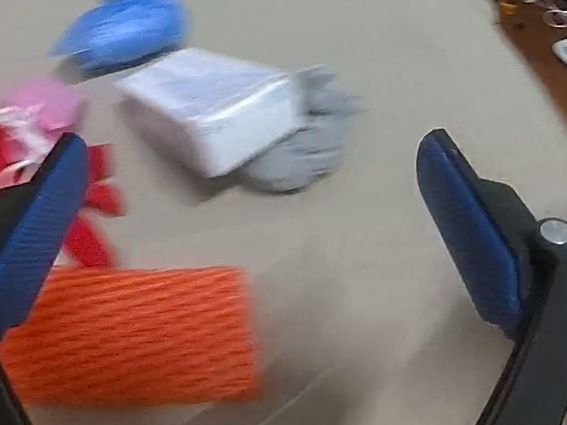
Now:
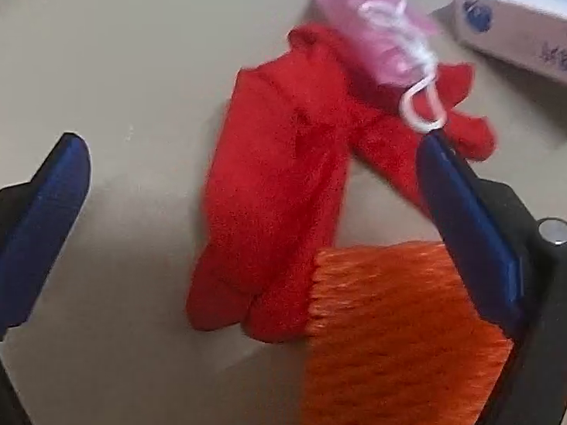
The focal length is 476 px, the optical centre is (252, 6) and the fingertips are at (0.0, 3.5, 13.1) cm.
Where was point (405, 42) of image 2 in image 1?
[20, 136]
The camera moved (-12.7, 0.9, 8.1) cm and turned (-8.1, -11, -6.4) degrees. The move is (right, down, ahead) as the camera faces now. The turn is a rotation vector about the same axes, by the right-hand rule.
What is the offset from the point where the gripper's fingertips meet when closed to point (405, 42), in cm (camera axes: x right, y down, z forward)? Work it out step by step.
Match in image 1: (20, 136)
Lens distortion: too large to triangulate
Depth ≈ 15.2 cm
Right of the camera ≈ 5.1 cm
Down from the camera ≈ 1.2 cm
Offset = (right, down, depth) - fingertips = (5.1, 1.2, 15.2) - (0.0, 3.5, 13.1) = (5.1, -2.3, 2.1) cm
If I closed now, would that point be between the fingertips? no
